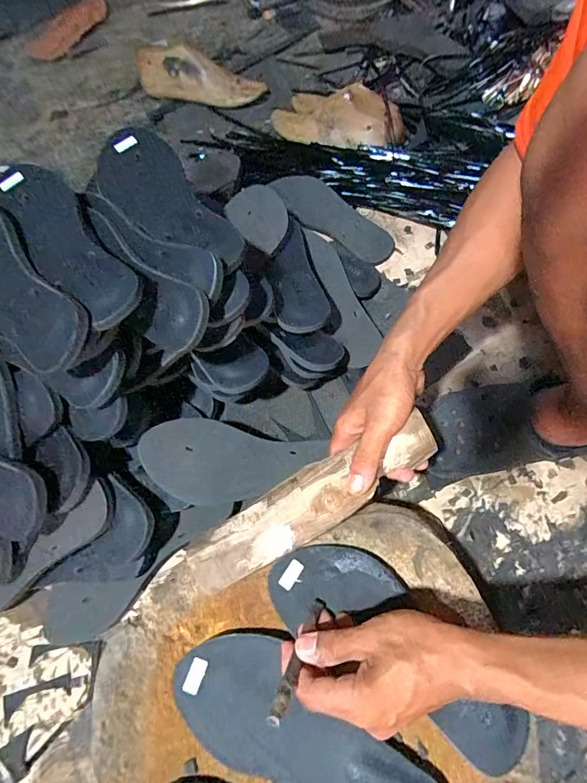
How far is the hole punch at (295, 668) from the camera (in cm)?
34.3
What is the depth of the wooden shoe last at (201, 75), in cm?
81.8
